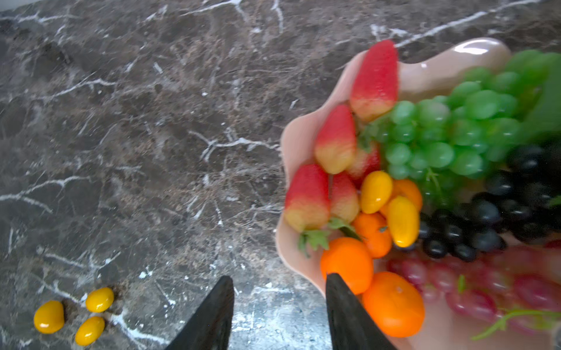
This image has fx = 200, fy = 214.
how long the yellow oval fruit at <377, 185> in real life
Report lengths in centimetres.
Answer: 3.5 centimetres
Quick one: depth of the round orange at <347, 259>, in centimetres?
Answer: 15.8 centimetres
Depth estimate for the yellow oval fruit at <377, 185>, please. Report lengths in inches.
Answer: 6.9 inches
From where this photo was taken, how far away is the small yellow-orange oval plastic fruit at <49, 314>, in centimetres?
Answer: 26.9 centimetres
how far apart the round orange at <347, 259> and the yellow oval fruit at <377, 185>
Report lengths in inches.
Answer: 2.6 inches
